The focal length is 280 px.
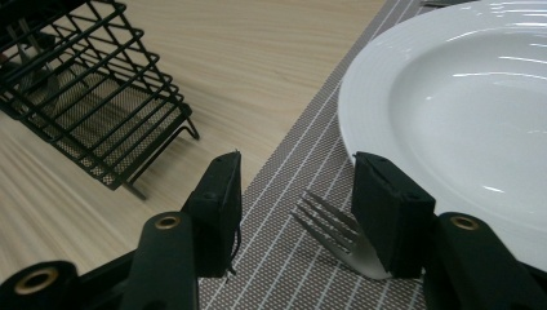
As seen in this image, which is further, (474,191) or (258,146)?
(258,146)

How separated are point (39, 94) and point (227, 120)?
0.863ft

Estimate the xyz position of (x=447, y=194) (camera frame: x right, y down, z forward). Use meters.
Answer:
(0.092, 0.021, 0.148)

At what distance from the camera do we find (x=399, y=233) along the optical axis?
0.228ft

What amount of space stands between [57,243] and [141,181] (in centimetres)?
7.0

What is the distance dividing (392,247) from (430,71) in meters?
0.176

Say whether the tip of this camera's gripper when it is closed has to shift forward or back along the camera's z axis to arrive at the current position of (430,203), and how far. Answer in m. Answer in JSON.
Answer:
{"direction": "back", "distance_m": 0.046}

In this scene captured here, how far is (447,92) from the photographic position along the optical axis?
7.86 inches

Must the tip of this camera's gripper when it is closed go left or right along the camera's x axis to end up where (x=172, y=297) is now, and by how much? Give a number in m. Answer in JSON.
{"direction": "left", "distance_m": 0.026}

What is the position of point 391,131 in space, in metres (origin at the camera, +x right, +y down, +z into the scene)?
(0.070, -0.014, 0.165)

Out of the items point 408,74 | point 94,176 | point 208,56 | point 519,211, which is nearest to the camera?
point 519,211

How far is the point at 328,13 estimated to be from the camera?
0.311 meters

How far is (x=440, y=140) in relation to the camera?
0.181 metres

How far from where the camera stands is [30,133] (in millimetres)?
288

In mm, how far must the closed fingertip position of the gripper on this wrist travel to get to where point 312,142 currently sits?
98

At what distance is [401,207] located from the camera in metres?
0.067

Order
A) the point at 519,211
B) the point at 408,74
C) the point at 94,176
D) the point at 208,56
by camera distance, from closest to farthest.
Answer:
the point at 519,211 → the point at 94,176 → the point at 408,74 → the point at 208,56

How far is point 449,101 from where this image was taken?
19.6 centimetres

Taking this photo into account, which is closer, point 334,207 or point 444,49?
point 334,207

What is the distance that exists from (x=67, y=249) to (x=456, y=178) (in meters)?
0.259

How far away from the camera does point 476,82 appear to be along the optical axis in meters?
0.199

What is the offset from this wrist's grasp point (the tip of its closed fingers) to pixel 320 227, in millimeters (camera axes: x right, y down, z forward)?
(19, 37, 53)

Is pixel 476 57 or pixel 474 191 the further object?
pixel 476 57

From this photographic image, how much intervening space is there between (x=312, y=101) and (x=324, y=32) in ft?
0.334

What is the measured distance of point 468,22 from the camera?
204 millimetres

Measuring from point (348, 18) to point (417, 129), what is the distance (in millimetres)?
169

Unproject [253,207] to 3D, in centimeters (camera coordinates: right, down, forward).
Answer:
(-1.3, 3.5, 18.5)
